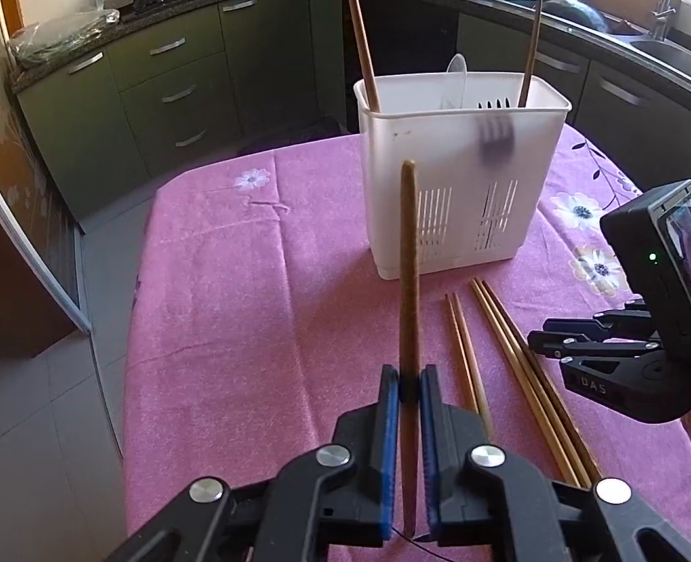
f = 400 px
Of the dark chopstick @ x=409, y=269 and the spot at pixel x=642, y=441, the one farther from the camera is the spot at pixel x=642, y=441.
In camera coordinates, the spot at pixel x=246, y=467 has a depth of 25.1 cm.
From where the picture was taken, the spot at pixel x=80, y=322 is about 119.0 cm away.
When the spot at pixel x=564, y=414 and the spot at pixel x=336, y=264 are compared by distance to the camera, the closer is the spot at pixel x=564, y=414.
